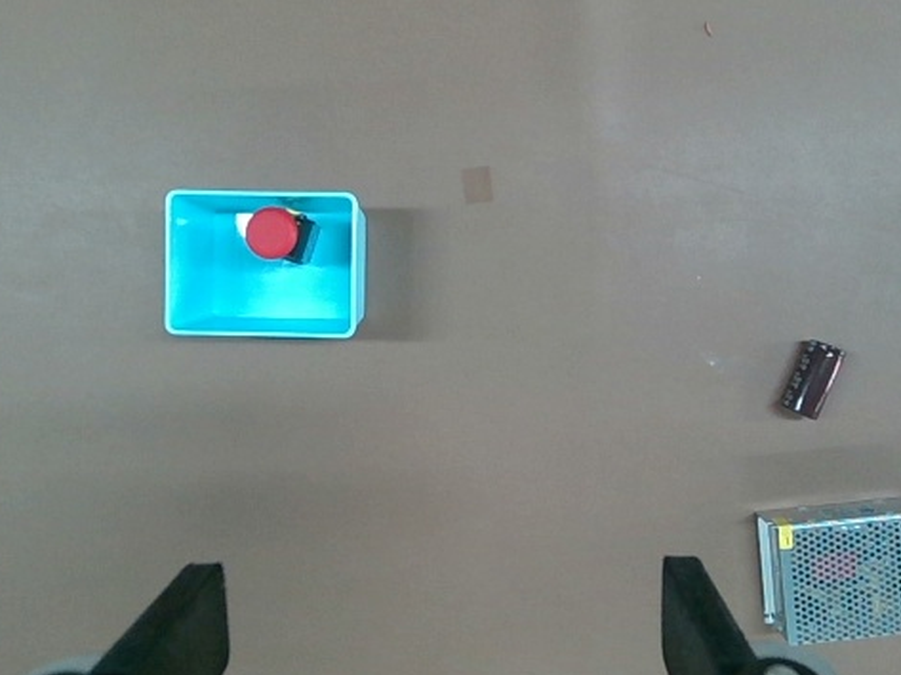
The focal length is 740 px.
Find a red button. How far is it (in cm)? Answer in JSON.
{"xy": [271, 233], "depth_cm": 53.8}
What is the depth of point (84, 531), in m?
0.63
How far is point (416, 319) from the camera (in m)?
0.62
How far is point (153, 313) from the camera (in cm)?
62.1
